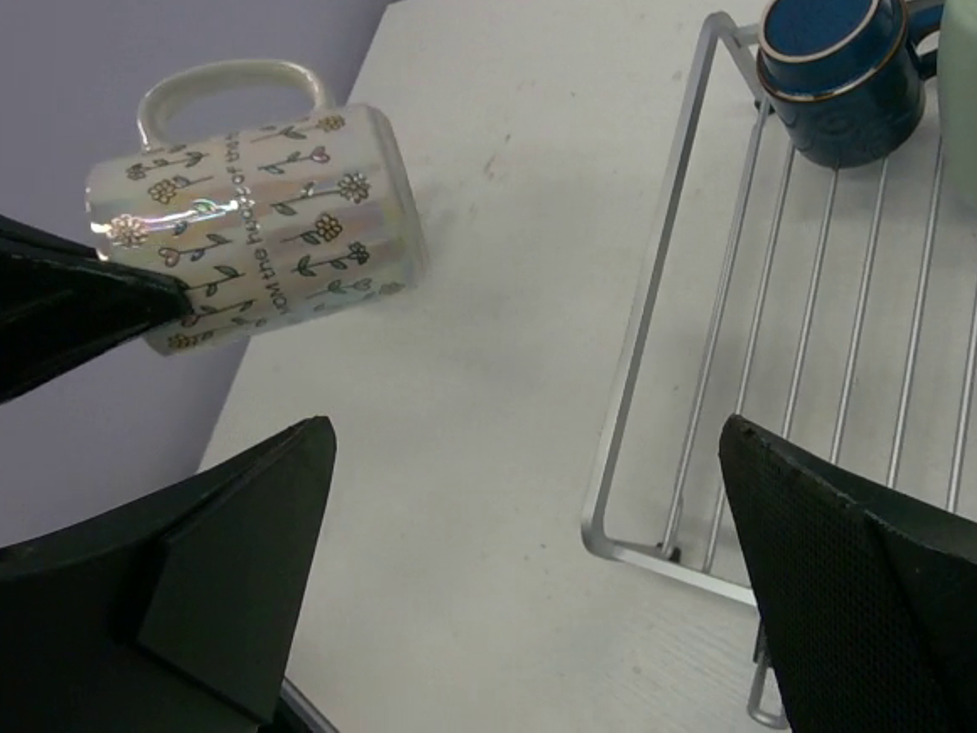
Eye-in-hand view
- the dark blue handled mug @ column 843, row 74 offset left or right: 13.4 centimeters to the right.
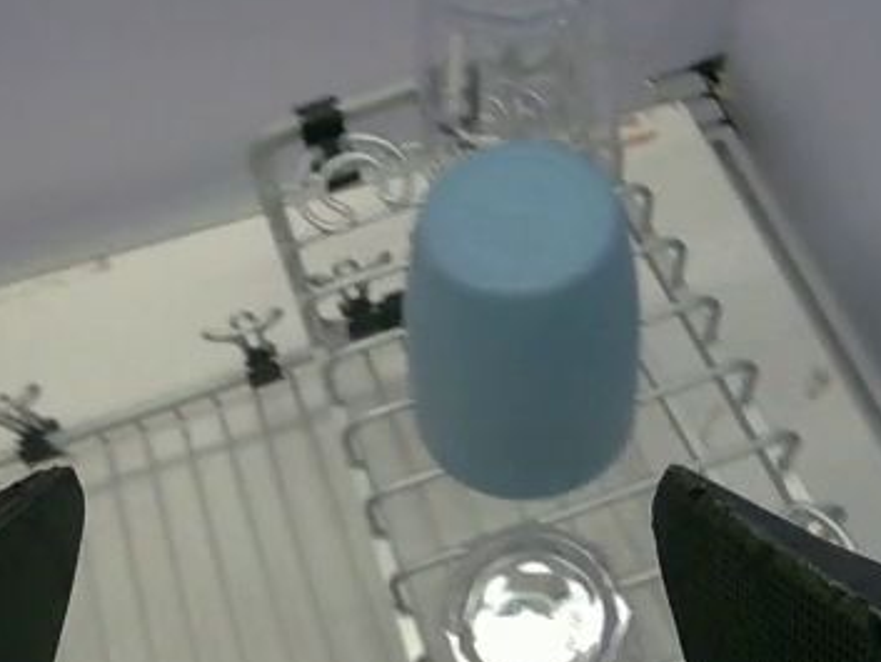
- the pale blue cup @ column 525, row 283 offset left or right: 4.0 centimeters to the right.
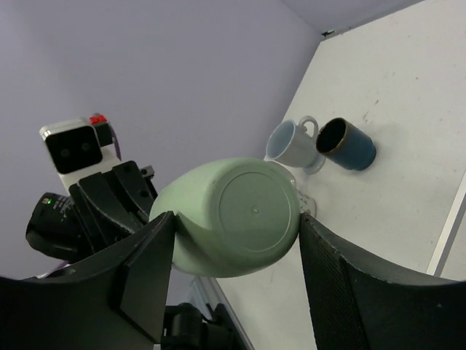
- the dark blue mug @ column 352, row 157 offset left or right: 17.6 centimeters to the right.
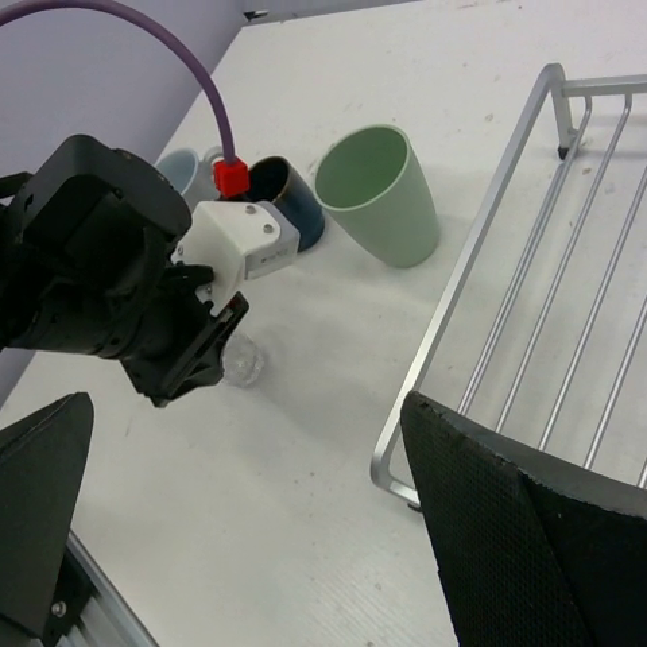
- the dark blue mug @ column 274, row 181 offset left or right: 2.6 centimeters to the right.
